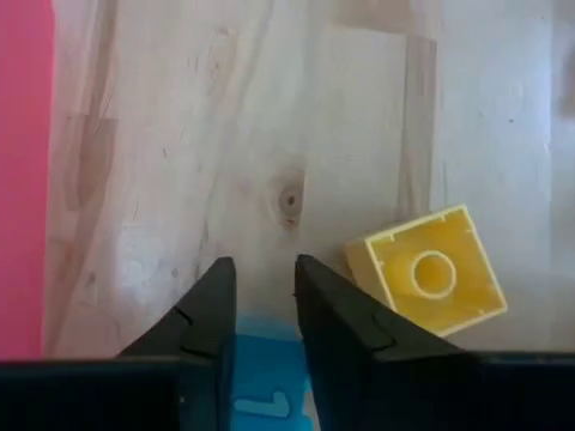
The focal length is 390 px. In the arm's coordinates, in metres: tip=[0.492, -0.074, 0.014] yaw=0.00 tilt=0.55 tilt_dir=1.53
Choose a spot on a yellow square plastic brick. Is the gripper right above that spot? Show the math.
Yellow square plastic brick: at (433, 274)
Going straight down, the gripper lands at: (265, 279)
Error right in the picture ≈ 0.045 m
Error up in the picture ≈ 0.002 m
Picture right, in the arm's axes = (cos(yaw), sin(yaw)) = (cos(0.00), sin(0.00)) = (1.000, 0.000)
Picture up, in the arm's axes = (-sin(yaw), cos(yaw)) = (0.000, 1.000)
Move = error right · picture right + error up · picture up = 0.045 · (1.000, 0.000) + 0.002 · (0.000, 1.000) = (0.045, 0.002) m
Goal = tip + move = (0.492, -0.074) + (0.045, 0.002) = (0.537, -0.072) m
Length of the move = √(0.045² + 0.002²) = 0.045 m
Lined up (within 0.02 m)? 0.045 ≥ 0.02, so no
